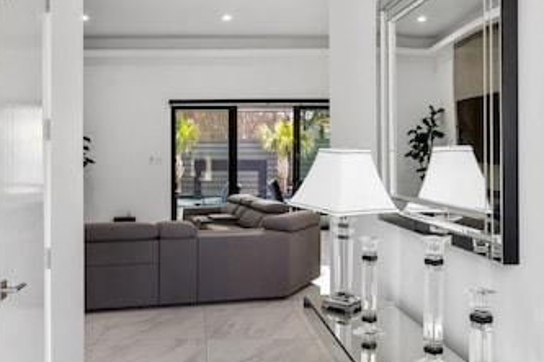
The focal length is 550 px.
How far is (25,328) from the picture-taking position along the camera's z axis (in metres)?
2.09

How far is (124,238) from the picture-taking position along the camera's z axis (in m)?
4.63

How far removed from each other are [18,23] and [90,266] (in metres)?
2.94

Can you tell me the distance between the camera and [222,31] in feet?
26.0

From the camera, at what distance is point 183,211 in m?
8.06

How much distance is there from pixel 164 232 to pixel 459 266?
10.9 ft

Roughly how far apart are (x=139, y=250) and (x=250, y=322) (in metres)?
1.11

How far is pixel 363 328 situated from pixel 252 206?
195 inches

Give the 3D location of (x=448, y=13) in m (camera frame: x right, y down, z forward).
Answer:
(0.54, -0.53, 1.83)

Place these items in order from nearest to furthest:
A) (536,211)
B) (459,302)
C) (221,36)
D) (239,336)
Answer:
1. (536,211)
2. (459,302)
3. (239,336)
4. (221,36)

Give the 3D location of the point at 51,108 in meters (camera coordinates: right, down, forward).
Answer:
(-1.08, -0.36, 2.55)

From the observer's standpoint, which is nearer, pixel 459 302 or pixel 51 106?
pixel 459 302

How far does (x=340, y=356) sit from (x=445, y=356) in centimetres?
30

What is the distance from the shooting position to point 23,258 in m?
2.07

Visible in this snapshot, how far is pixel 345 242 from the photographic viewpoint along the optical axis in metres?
2.20

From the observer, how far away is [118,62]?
833 cm

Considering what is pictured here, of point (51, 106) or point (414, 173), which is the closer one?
point (414, 173)

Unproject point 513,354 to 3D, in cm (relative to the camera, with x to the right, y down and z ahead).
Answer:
(59, 44, 154)

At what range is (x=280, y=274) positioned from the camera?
5242 millimetres

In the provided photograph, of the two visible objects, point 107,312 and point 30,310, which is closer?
point 30,310

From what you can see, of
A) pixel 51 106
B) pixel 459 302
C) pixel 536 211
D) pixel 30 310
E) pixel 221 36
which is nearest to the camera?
pixel 536 211

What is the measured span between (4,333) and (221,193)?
719 centimetres

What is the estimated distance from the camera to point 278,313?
480cm
